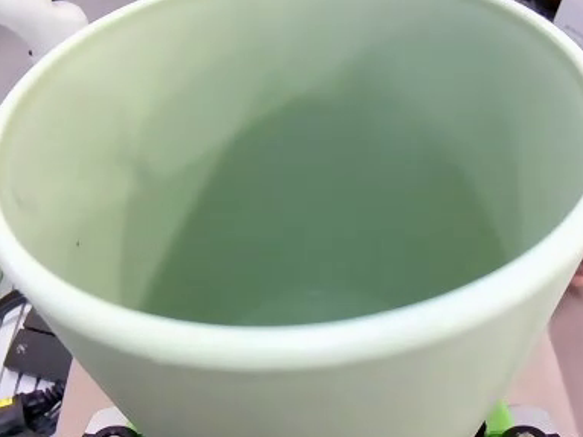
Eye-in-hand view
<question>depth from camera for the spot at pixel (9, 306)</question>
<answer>718 millimetres.</answer>
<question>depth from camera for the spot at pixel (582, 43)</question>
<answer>2223 millimetres.</answer>
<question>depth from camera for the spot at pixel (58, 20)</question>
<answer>789 millimetres.</answer>
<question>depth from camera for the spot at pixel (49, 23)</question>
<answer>780 millimetres.</answer>
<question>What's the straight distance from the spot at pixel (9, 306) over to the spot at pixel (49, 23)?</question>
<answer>438 millimetres.</answer>
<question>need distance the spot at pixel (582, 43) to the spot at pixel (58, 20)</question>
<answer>2291 millimetres.</answer>
